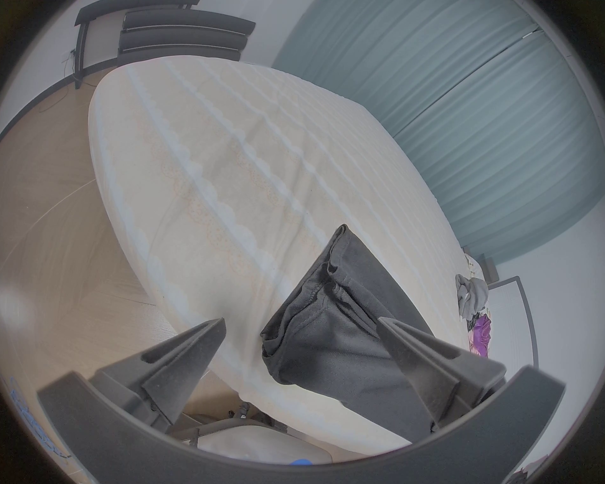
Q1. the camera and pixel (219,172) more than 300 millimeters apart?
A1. No

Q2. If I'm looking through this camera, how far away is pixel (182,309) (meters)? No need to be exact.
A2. Approx. 0.10 meters

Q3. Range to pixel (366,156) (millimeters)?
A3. Approx. 403 millimeters

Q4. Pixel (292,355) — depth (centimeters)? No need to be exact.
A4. Approx. 11 centimeters

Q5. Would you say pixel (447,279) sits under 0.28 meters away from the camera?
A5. No

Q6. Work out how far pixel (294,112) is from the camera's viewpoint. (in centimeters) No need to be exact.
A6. Approx. 29 centimeters

